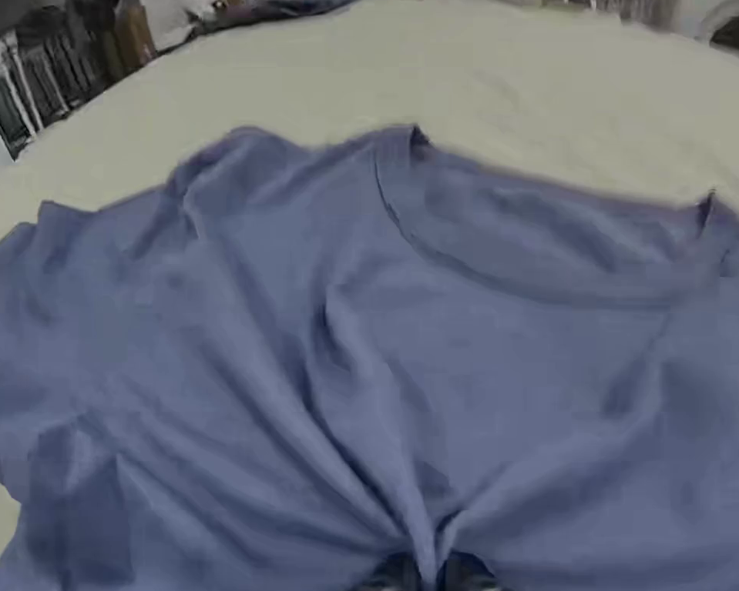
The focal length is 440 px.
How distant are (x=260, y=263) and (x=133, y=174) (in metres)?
0.177

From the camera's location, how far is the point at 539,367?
0.170m

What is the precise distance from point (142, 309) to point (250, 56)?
438mm

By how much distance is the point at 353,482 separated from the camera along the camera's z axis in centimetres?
14.8

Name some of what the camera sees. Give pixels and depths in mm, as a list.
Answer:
- blue shirt (482, 378): 171 mm

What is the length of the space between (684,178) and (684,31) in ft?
4.247

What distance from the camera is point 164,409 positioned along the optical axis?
0.177m

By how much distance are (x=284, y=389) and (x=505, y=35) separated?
54.4 cm

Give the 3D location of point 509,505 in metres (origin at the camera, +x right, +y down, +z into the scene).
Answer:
(0.048, 0.073, 0.135)

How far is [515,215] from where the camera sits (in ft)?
0.752

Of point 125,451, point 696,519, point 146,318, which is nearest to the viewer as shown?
point 696,519

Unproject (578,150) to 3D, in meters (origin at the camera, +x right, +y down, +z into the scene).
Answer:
(0.135, -0.102, 0.263)

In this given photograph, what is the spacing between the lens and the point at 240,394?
0.179m

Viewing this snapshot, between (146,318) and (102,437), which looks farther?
(146,318)

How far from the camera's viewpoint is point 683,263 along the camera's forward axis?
0.195 meters

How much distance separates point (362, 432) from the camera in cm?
16.0

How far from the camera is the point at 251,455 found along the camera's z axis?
160 mm

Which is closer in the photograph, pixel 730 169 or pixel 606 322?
pixel 606 322
